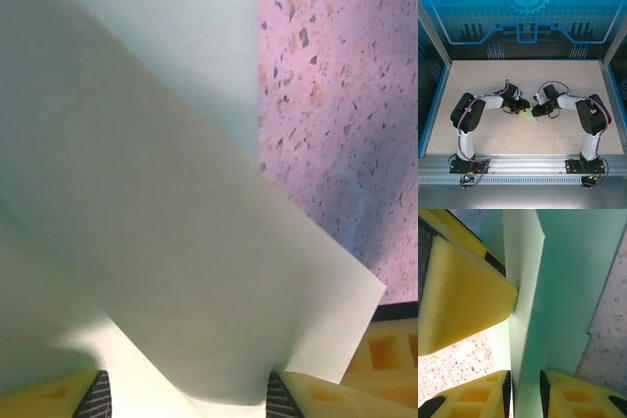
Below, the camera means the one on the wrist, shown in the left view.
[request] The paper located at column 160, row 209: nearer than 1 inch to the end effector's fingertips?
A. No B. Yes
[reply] A. No
